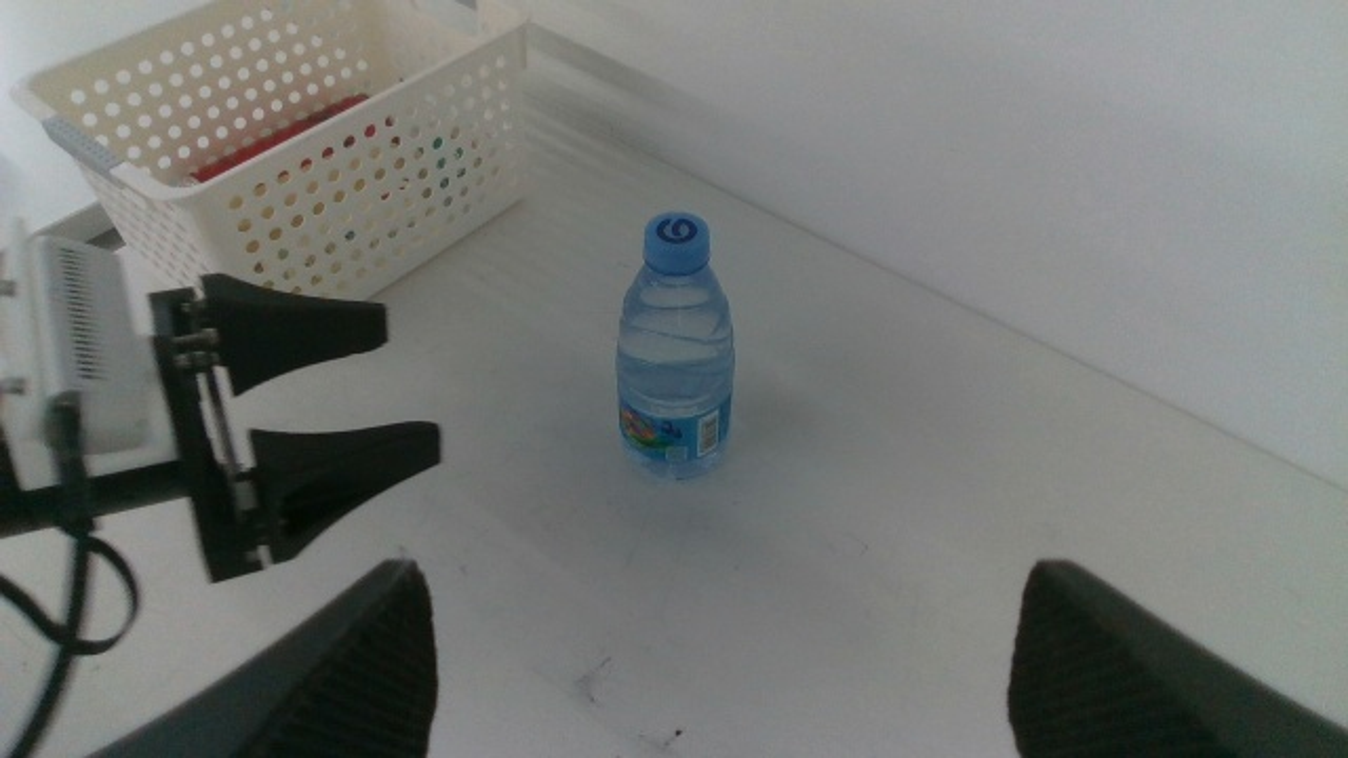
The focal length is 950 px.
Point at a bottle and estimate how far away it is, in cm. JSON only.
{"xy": [679, 358], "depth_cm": 47.9}
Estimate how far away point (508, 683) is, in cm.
48.4
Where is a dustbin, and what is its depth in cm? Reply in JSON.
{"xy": [359, 148], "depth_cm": 57.1}
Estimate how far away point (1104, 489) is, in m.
0.58
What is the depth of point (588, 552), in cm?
53.8
